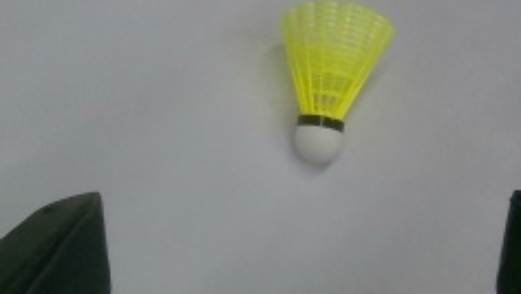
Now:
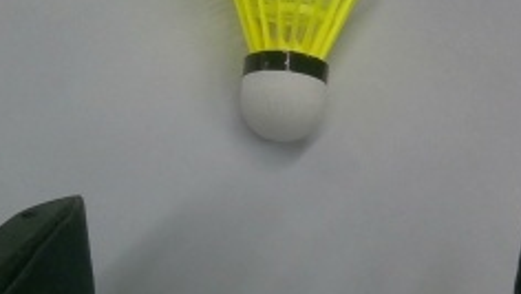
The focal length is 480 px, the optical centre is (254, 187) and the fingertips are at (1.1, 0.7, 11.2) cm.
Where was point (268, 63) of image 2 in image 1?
[311, 121]
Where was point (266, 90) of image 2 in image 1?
[309, 136]
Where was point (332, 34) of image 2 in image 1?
[347, 106]
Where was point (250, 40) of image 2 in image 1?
[302, 107]
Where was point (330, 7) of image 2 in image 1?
[347, 92]
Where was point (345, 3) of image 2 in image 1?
[356, 89]
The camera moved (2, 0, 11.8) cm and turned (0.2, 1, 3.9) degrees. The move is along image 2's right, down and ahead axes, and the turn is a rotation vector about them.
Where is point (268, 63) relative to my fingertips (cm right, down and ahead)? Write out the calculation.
Same point in image 1: (311, 121)
Lens distortion: small
Without the rotation = (311, 121) rotated by (-0.2, -1, -3.9) degrees = (298, 119)
Parallax in y = 119 − 63 = 56 px
Pixels from centre = 119 − 187 = -68 px
Depth = (focal length × move down − pixels from centre × move ahead) / parallax = (480 × 0 − (-68) × 11.8) / 56 = (0 − (-802.4)) / 56 = 802.4 / 56 = 14.3 cm
Right of the camera = (x − centre x) × depth / focal length = (268 − 254) × 14.3 / 480 = 0.4 cm
Down from the camera = (y − centre y) × depth / focal length = (63 − 187) × 14.3 / 480 = -3.7 cm
Offset = (right, down, depth) − fingertips = (0.4, -3.7, 14.3) − (1.1, 0.7, 11.2) = (-0.7, -4.4, 3.1) cm
Would closing now pinch that exact spot? no
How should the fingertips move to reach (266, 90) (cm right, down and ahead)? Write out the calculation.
Same point in image 1: (309, 136)
Lens distortion: small
Without the rotation = (309, 136) rotated by (-0.2, -1, -3.9) degrees = (297, 134)
Parallax in y = 134 − 90 = 44 px
Pixels from centre = 134 − 187 = -53 px
Depth = (focal length × move down − pixels from centre × move ahead) / parallax = (480 × 0 − (-53) × 11.8) / 44 = (0 − (-625.4)) / 44 = 625.4 / 44 = 14.2 cm
Right of the camera = (x − centre x) × depth / focal length = (266 − 254) × 14.2 / 480 = 0.4 cm
Down from the camera = (y − centre y) × depth / focal length = (90 − 187) × 14.2 / 480 = -2.9 cm
Offset = (right, down, depth) − fingertips = (0.4, -2.9, 14.2) − (1.1, 0.7, 11.2) = (-0.7, -3.6, 3.0) cm
Would closing now pinch that exact spot? no
